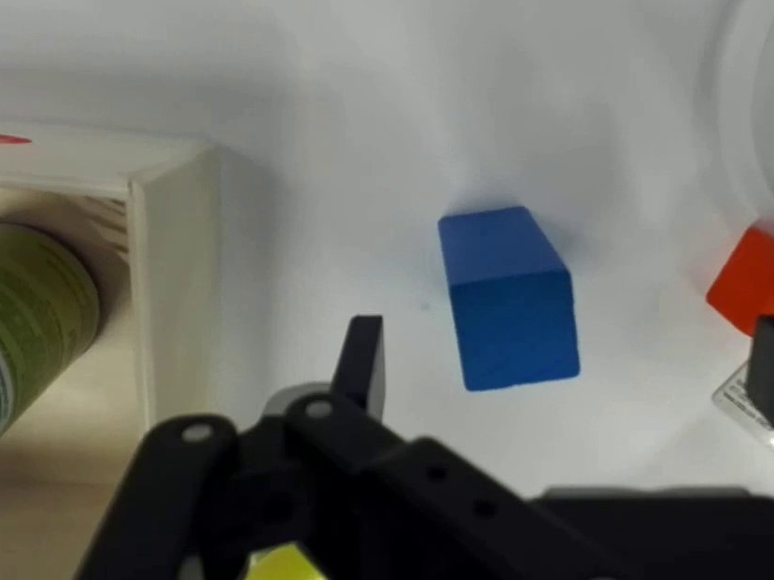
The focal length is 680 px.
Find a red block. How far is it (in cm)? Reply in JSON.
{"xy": [773, 282], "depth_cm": 20.4}
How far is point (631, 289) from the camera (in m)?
0.233
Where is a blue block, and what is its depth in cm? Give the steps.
Pixel: (503, 265)
Edge pixels: (451, 305), (571, 287)
Span in the image = √((571 - 451)² + (305 - 287)²) = 121 px
Physical span ≈ 3.0 cm
Depth = focal length × physical span / span in the image = 680 × 3.0 / 121 = 16.9 cm
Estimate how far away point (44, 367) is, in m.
0.188
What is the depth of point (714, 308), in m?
0.226
